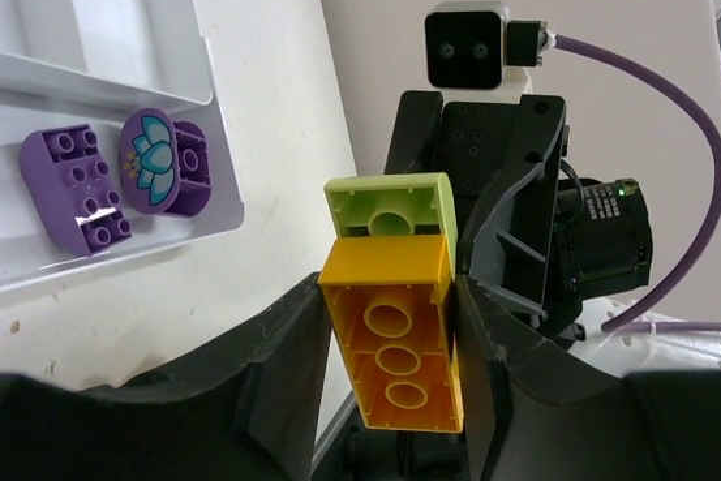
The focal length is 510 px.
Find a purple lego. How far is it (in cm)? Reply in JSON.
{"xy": [65, 170], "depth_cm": 24.1}
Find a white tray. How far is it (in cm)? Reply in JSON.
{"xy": [102, 44], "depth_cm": 30.4}
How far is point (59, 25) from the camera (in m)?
0.25
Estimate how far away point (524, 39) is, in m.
0.27
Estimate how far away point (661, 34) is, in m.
0.72
